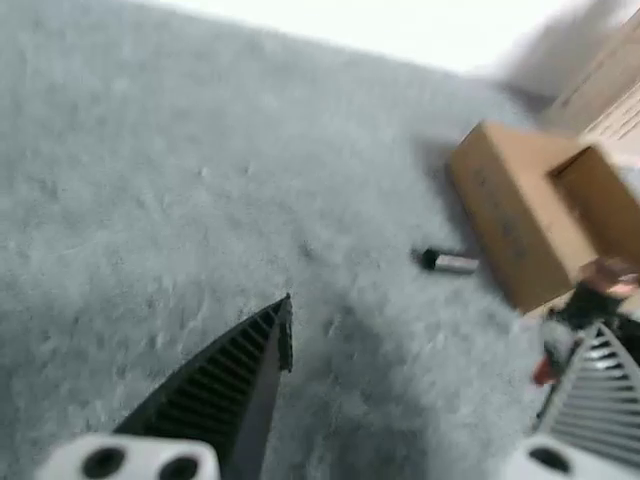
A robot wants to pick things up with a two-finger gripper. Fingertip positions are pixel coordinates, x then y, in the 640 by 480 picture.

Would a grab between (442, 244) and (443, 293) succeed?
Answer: Yes

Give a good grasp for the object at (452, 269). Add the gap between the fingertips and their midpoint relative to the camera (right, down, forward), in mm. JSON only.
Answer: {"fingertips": [[442, 247], [452, 290]], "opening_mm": 36, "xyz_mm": [89, 20, 317]}

